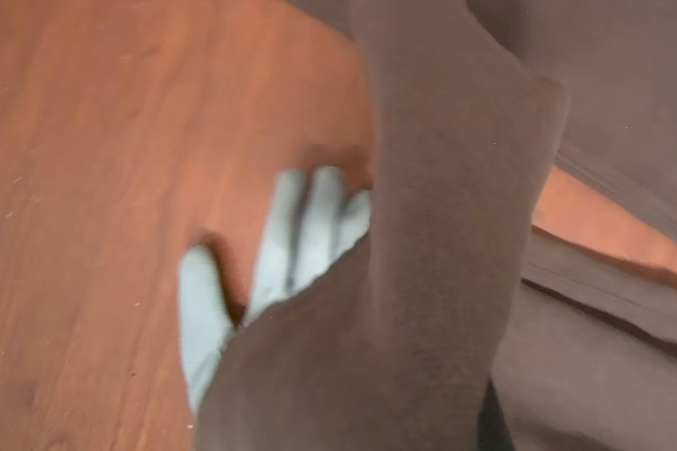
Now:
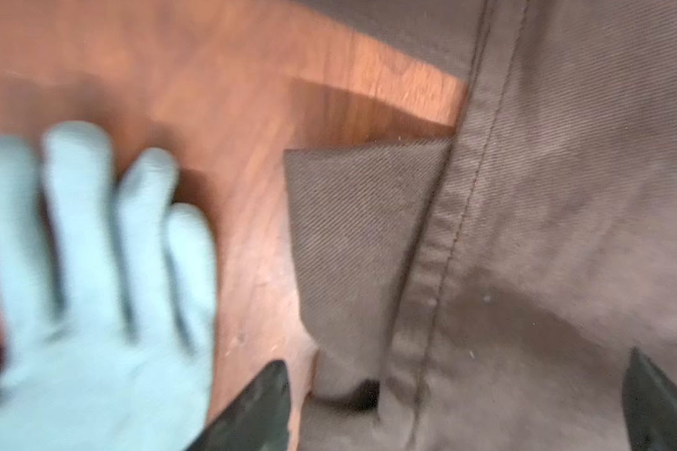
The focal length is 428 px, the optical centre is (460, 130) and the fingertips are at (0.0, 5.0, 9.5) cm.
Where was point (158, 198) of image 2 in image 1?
[365, 222]
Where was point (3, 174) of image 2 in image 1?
[289, 190]
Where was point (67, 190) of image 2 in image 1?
[318, 206]
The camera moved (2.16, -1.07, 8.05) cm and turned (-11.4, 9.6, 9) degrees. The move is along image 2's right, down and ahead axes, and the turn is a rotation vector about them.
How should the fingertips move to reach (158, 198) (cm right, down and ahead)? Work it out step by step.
In image 1: (365, 222)
Lens distortion: small
With the camera's turn undone = (365, 222) rotated by (11.4, -9.6, -9) degrees = (299, 158)
Disparity in x = 299 - 158 = 141 px
Pixels from centre = 299 - 460 = -161 px
Depth = (focal length * move right - pixels from centre * move ahead) / disparity = (428 * 2.16 - (-161) * 8.05) / 141 = (924.48 - (-1296.05)) / 141 = 2220.53 / 141 = 15.7 cm
Right of the camera ≈ -11.1 cm
Down from the camera ≈ 2.3 cm
Offset = (right, down, depth) - fingertips = (-11.1, 2.3, 15.7) - (0.0, 5.0, 9.5) = (-11.1, -2.7, 6.2) cm
Would closing now pinch that exact spot? no
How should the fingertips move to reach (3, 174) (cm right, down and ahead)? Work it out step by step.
In image 1: (289, 190)
Lens distortion: small
With the camera's turn undone = (289, 190) rotated by (11.4, -9.6, -9) degrees = (208, 140)
Disparity in x = 208 - 3 = 205 px
Pixels from centre = 208 - 460 = -252 px
Depth = (focal length * move right - pixels from centre * move ahead) / disparity = (428 * 2.16 - (-252) * 8.05) / 205 = (924.48 - (-2028.6)) / 205 = 2953.08 / 205 = 14.4 cm
Right of the camera = (x - centre x) * depth / focal length = (3 - 460) * 14.4 / 428 = -15.4 cm
Down from the camera = (y - centre y) * depth / focal length = (174 - 130) * 14.4 / 428 = 1.5 cm
Offset = (right, down, depth) - fingertips = (-15.4, 1.5, 14.4) - (0.0, 5.0, 9.5) = (-15.4, -3.5, 4.9) cm
Would closing now pinch that exact spot? no
